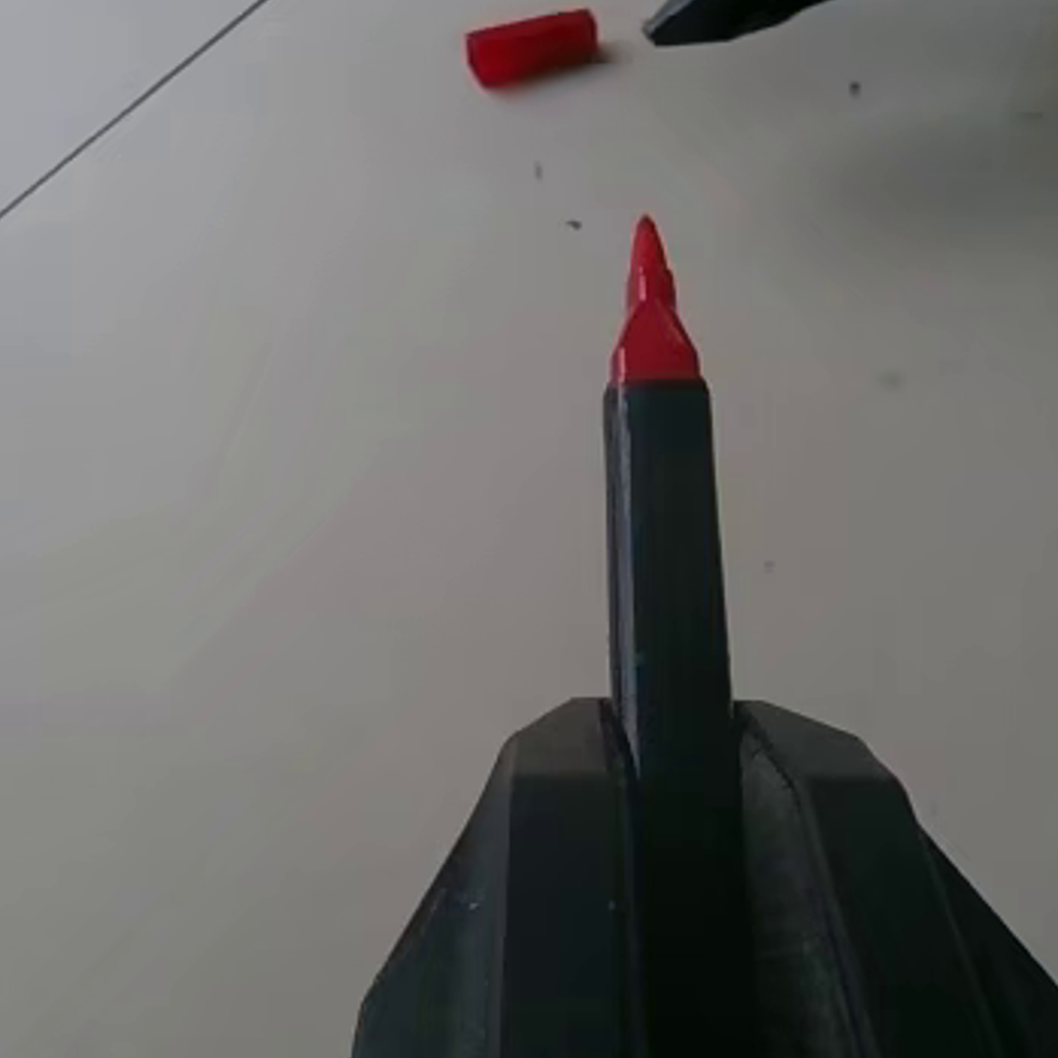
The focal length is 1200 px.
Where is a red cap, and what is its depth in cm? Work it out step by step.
Pixel: (519, 53)
Edges: (468, 63), (595, 34)
Apparent size = √((595 - 468)² + (63 - 34)²) = 130 px
Real size ≈ 3.0 cm
Depth = focal length · real size / apparent size = 1200 · 3.0 / 130 = 27.7 cm
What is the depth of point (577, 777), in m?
0.075
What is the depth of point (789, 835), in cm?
7.3
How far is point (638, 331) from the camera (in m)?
0.106
